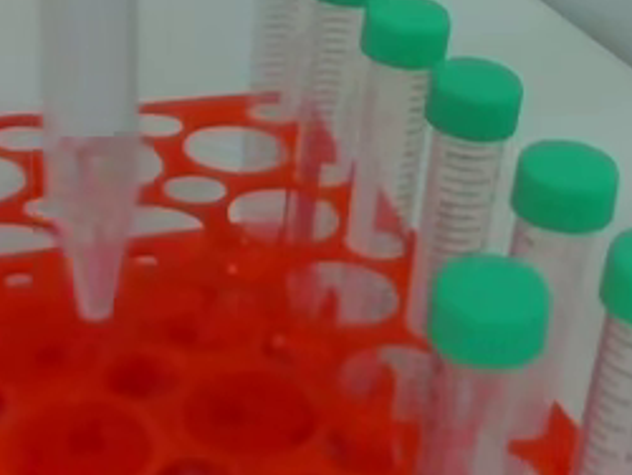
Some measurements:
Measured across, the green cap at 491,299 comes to 1.9 centimetres.
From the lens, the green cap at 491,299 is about 24.7 centimetres away.
